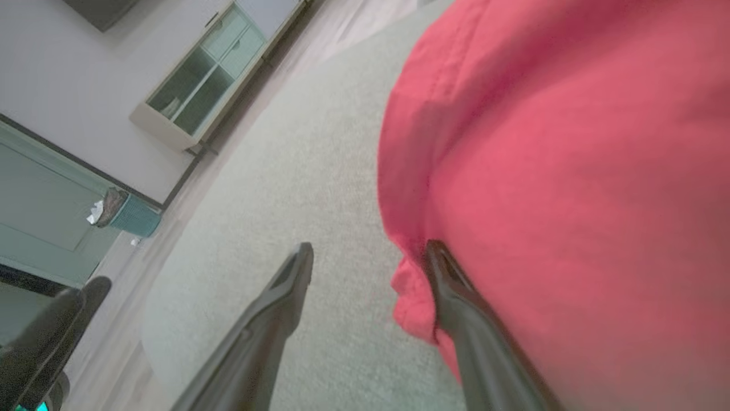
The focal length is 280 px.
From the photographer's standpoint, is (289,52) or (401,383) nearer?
(401,383)

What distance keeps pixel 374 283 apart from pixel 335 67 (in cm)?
30.1

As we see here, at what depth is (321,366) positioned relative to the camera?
14.0 centimetres

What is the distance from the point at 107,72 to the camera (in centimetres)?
164.3

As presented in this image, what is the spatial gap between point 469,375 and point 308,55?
2236 millimetres

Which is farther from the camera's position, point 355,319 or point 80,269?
point 80,269

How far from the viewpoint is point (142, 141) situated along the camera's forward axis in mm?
1812

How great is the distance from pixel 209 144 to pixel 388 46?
2232 millimetres

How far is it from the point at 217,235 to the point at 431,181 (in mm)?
264

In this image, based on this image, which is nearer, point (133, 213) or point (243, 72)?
point (133, 213)

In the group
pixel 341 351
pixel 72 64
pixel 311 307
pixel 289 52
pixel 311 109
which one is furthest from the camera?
pixel 289 52

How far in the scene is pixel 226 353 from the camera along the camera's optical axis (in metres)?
0.063

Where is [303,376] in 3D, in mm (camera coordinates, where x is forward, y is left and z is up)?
(145, 32, -77)

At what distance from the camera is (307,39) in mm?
2136

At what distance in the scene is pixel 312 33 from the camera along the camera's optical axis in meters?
2.163

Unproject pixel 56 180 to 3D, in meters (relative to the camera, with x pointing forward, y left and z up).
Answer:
(1.731, 2.013, 0.309)

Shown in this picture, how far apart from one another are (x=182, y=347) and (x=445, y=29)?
304mm

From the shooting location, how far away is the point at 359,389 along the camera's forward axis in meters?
0.122

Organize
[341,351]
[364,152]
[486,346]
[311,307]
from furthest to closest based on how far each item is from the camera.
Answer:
[364,152] > [311,307] > [341,351] > [486,346]

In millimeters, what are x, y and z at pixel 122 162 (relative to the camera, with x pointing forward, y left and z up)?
(1747, 1554, 417)

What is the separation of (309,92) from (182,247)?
0.253 m

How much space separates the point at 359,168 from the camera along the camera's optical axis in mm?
188

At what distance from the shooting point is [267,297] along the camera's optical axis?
0.263 ft
